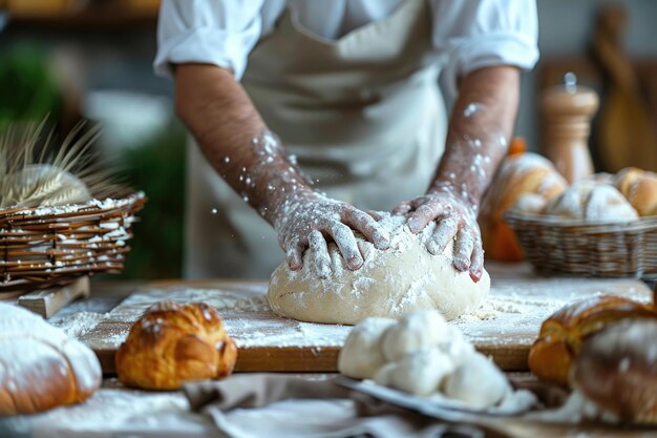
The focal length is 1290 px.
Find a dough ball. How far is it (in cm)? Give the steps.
Position in the image: (377, 283)
Edges: (268, 293), (486, 272)
Apparent size = √((486 − 268)² + (293 − 272)²) = 219 px
Real size ≈ 26.6 cm
Depth = focal length × real size / apparent size = 1290 × 26.6 / 219 = 156.7 cm
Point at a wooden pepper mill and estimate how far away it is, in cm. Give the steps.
Position in the image: (569, 127)
Edges: (568, 73), (571, 183)
Apparent size = √((571 − 568)² + (183 − 73)²) = 110 px
Real size ≈ 19.0 cm
Depth = focal length × real size / apparent size = 1290 × 19.0 / 110 = 222.8 cm
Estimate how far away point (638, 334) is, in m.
1.192
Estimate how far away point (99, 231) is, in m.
1.634
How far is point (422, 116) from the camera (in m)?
2.221
